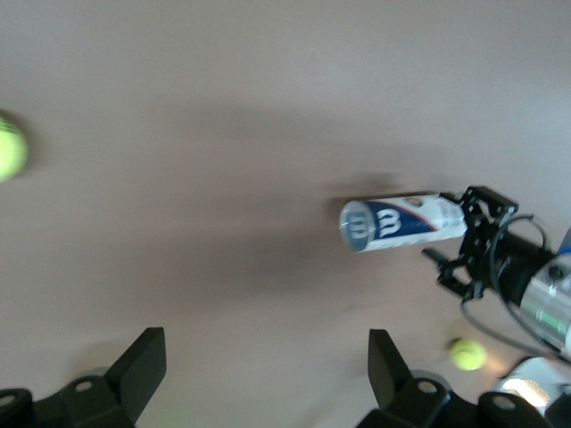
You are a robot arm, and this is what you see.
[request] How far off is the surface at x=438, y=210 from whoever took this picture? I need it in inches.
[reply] 19.0 inches.
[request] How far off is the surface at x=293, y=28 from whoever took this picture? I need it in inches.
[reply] 15.9 inches.
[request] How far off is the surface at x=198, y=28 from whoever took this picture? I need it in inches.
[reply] 14.4 inches.
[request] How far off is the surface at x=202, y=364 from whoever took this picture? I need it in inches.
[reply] 21.2 inches.
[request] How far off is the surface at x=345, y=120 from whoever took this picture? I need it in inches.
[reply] 18.7 inches.
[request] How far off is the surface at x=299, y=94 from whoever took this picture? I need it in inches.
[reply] 17.2 inches.
